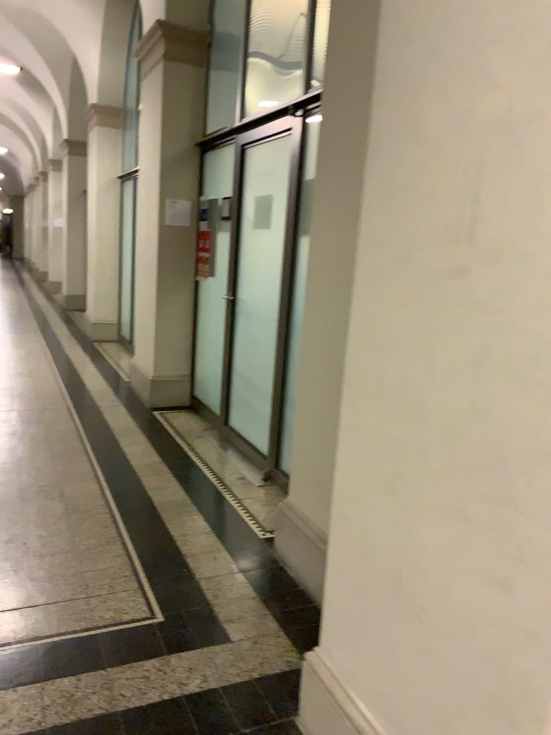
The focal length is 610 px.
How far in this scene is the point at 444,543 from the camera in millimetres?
1264

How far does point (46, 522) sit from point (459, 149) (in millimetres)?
2555

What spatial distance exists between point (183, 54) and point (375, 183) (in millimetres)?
4052

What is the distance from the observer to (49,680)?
1.90 m

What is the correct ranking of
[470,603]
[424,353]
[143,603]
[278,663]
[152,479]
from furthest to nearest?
[152,479]
[143,603]
[278,663]
[424,353]
[470,603]

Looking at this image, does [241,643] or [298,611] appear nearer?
[241,643]

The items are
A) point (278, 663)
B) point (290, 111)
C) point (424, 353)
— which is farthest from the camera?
point (290, 111)

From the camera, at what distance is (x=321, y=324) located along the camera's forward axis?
101 inches

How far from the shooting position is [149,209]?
4.98 metres

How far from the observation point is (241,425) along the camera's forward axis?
4.41 metres

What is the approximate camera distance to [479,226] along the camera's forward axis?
45.8 inches

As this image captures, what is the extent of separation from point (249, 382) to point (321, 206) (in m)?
1.98

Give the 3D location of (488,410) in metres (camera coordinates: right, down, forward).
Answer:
(0.40, 0.10, 1.14)

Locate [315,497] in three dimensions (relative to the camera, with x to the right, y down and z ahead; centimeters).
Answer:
(18, 59, 262)

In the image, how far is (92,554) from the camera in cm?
265

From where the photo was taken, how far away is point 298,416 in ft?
10.6

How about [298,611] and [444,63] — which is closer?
[444,63]

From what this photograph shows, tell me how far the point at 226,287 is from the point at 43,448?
1.74 meters

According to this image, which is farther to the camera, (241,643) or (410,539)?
(241,643)

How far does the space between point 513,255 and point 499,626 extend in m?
0.67

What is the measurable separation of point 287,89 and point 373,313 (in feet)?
9.79

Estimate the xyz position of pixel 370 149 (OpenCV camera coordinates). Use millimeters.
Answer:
(242, -530, 1536)

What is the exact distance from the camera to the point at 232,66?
4574 mm
